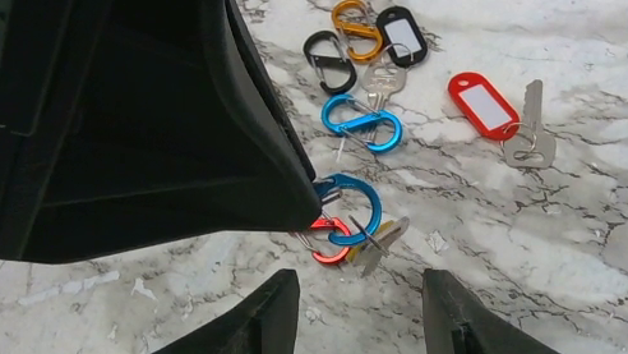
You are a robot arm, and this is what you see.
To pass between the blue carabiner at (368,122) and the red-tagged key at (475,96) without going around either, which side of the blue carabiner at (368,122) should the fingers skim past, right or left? Right.
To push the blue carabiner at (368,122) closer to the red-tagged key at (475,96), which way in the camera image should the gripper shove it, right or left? Right.
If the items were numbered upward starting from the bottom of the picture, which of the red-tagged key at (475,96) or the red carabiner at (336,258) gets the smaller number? The red carabiner.
